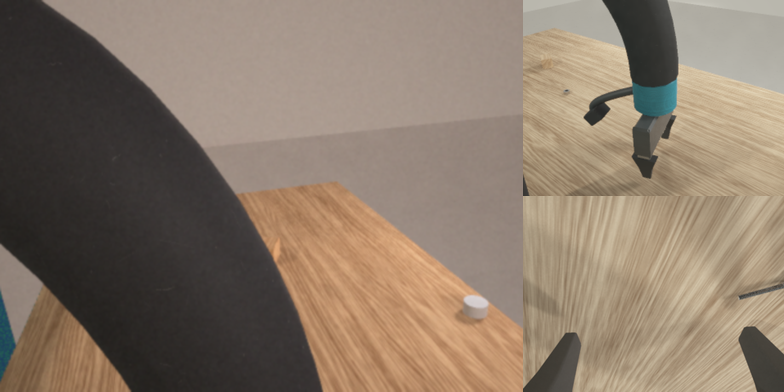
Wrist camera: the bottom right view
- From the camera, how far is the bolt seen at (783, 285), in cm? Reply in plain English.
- From where the picture was taken, the bolt seen at (783, 285) is about 10.9 cm away.
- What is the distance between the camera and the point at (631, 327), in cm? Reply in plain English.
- Measured from the camera, the point at (631, 327) is 13.0 cm away.
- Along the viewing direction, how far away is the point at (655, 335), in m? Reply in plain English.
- Seen from the camera, the point at (655, 335) lies at a depth of 0.138 m.
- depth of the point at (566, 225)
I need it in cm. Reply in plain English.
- From the lens, the point at (566, 225) is about 8.1 cm away.
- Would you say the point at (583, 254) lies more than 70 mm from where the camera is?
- yep
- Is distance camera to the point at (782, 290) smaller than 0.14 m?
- yep
